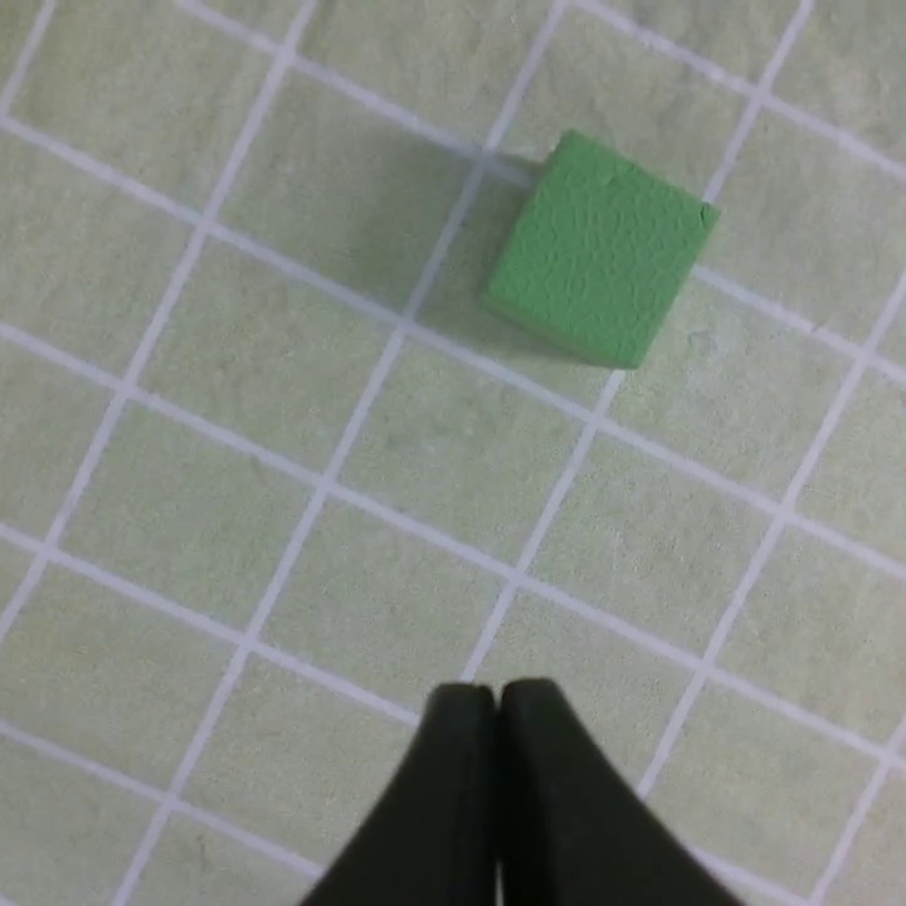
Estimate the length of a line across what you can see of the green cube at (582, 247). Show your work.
Physical span ≈ 3.5 cm
Endpoints: (519, 213), (676, 297)
Apparent span = sqrt((676 - 519)^2 + (297 - 213)^2) = 178 px
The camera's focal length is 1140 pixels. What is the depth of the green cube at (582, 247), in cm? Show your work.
Distance = focal length * physical span / apparent span = 1140 * 3.5 / 178 = 22.4 cm
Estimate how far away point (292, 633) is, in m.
0.262
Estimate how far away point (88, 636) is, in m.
0.260
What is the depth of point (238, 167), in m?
0.255
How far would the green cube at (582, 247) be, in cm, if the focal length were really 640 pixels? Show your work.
Distance = focal length * physical span / apparent span = 640 * 3.5 / 178 = 12.6 cm
